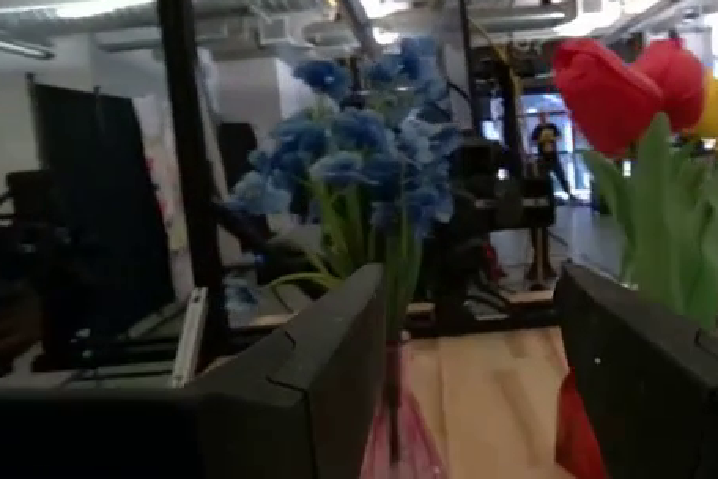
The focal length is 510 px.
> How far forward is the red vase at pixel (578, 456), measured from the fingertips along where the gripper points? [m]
The red vase at pixel (578, 456): 0.214 m.
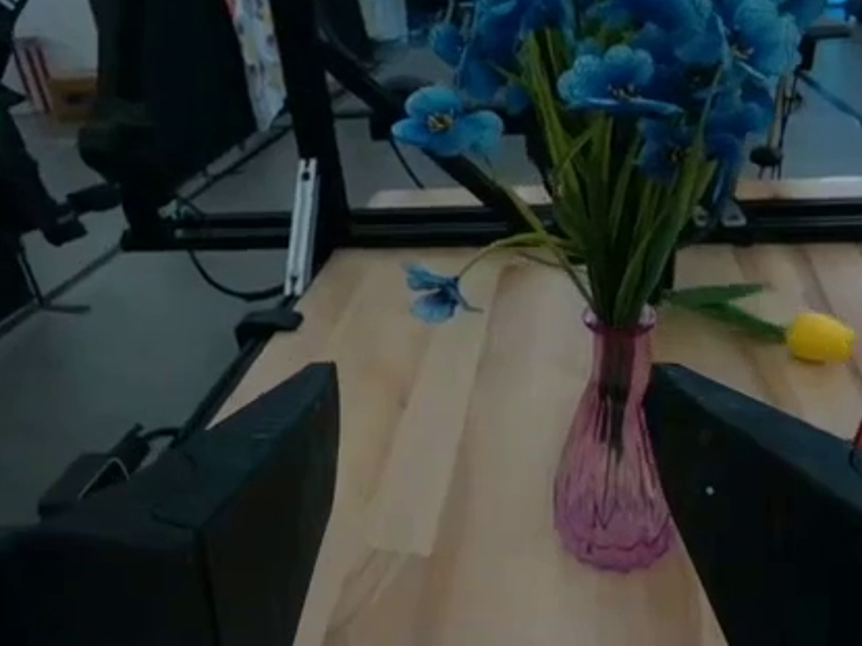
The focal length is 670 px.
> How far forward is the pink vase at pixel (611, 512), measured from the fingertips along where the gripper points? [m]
The pink vase at pixel (611, 512): 0.189 m.
